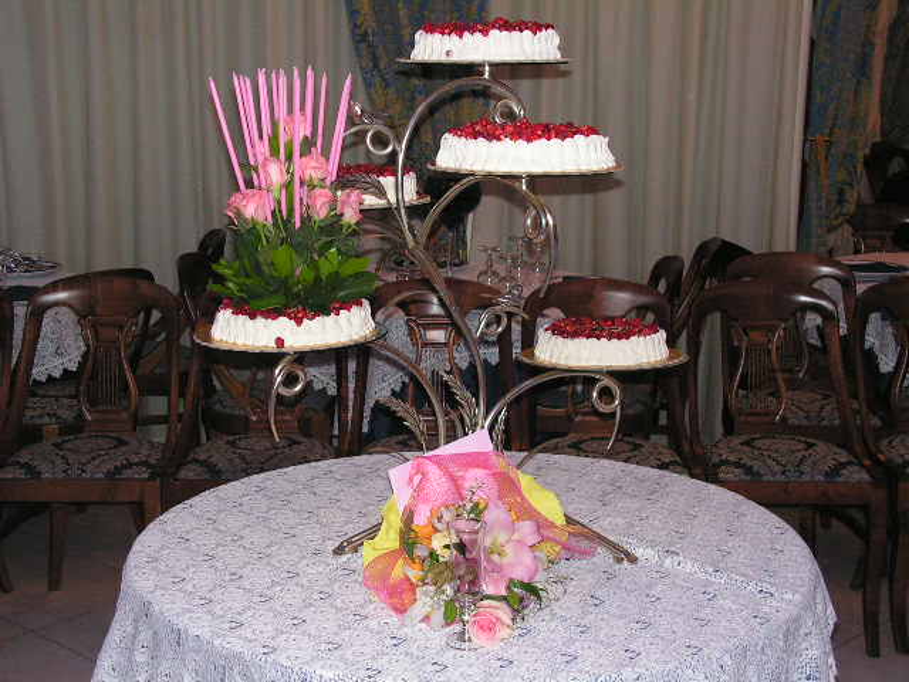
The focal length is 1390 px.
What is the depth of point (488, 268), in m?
4.71
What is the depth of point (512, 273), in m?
4.36
